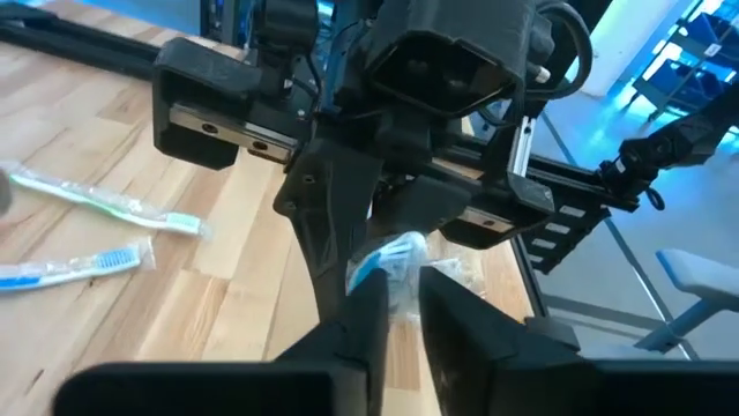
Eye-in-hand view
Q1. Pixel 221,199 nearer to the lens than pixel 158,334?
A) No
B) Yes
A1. A) No

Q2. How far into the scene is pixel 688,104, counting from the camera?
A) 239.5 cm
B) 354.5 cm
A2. B) 354.5 cm

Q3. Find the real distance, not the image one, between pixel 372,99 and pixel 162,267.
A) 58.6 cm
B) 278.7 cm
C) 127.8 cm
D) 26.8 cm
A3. D) 26.8 cm

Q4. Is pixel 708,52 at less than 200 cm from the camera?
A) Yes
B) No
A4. B) No

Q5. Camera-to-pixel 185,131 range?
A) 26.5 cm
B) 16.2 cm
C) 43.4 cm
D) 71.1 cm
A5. B) 16.2 cm

